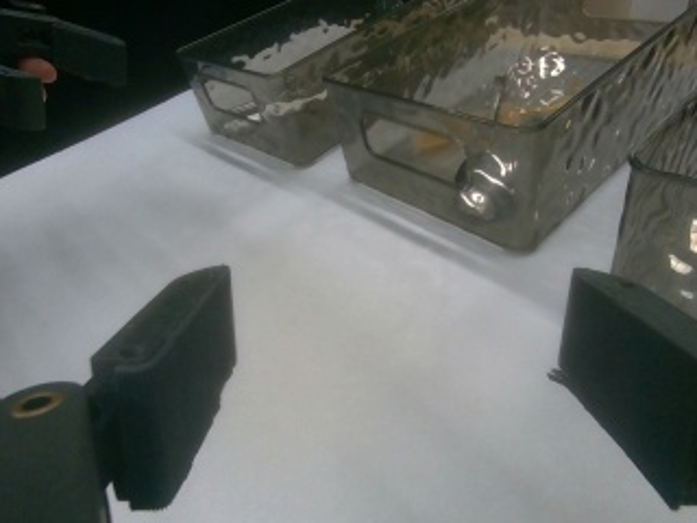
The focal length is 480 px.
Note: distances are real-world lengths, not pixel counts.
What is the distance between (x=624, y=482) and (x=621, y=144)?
0.196 meters

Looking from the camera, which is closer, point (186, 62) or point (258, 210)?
point (258, 210)

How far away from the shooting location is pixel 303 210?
33.3 cm

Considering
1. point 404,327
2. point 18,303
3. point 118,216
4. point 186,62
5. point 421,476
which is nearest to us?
point 421,476

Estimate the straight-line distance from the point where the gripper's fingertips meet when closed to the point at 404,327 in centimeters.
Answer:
13.0

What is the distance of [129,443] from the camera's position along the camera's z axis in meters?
0.064

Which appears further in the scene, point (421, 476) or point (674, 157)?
point (674, 157)

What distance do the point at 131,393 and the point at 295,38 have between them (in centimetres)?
49.8

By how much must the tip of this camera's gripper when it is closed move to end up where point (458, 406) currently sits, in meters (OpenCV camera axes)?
(0.037, 0.055, 0.089)

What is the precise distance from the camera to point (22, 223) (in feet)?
1.309

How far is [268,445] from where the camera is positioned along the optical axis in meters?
0.205

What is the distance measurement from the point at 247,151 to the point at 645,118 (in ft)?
0.985

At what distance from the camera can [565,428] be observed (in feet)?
0.607

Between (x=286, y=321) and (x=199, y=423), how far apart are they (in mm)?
181

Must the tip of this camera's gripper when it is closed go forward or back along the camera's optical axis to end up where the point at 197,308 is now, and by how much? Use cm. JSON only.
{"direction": "back", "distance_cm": 3.5}

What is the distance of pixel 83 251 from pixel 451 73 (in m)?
0.314

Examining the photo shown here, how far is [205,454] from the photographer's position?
0.684 feet

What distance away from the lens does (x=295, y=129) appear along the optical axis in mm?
354

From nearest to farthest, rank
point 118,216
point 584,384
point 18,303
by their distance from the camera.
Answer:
point 584,384
point 18,303
point 118,216

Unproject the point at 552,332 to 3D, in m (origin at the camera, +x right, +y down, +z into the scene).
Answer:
(0.095, 0.033, 0.218)

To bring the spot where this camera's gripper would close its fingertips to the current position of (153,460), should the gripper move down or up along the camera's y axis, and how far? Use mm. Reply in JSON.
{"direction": "down", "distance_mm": 21}

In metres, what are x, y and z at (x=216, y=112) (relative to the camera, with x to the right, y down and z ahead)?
(-0.117, -0.133, 0.423)

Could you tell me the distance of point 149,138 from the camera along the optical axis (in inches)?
18.77

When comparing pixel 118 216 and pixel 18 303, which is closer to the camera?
pixel 18 303

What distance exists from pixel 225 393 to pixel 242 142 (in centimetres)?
25.9

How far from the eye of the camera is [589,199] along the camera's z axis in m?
0.279

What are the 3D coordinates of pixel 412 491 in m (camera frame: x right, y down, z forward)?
(0.025, 0.088, 0.180)
